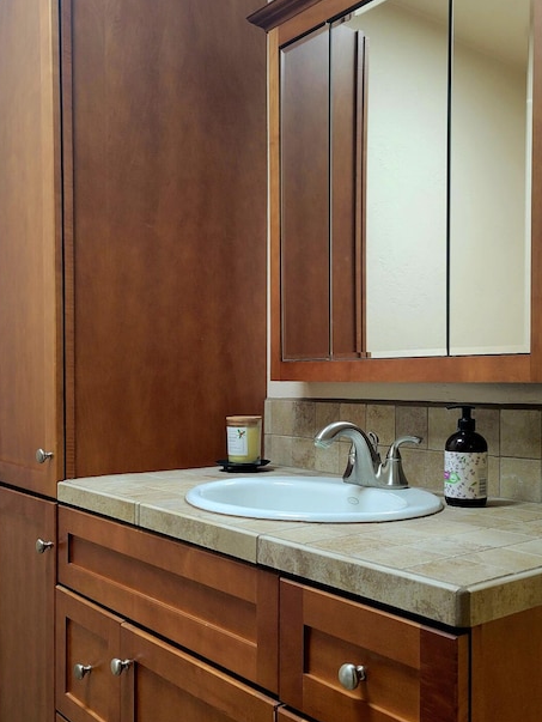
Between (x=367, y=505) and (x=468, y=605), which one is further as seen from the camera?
(x=367, y=505)

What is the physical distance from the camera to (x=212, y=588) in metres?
1.14

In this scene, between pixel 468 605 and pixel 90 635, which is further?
pixel 90 635

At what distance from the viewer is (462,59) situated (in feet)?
4.51

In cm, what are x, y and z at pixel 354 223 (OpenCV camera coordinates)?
(17, -28, 160)

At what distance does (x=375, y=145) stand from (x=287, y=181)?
0.26 meters

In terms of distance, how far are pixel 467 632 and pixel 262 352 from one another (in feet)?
4.12

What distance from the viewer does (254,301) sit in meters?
1.93

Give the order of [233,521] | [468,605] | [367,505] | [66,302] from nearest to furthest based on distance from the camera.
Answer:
[468,605], [233,521], [367,505], [66,302]

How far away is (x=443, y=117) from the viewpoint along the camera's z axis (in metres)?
1.41

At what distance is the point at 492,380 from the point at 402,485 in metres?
0.27

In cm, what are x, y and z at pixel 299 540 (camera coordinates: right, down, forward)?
(4, 24, 99)

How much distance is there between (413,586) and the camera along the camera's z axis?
788mm

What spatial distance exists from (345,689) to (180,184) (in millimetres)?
1258

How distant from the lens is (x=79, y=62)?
1688 millimetres

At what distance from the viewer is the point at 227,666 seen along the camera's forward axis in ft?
3.59

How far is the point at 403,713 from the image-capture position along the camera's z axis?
0.80 m

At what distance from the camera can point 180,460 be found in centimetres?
179

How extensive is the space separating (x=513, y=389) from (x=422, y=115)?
1.78 ft

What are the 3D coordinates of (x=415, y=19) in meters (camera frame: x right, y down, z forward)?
(0.27, -0.63, 1.46)

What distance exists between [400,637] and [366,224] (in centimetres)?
97

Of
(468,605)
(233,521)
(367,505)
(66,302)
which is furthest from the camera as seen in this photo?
(66,302)
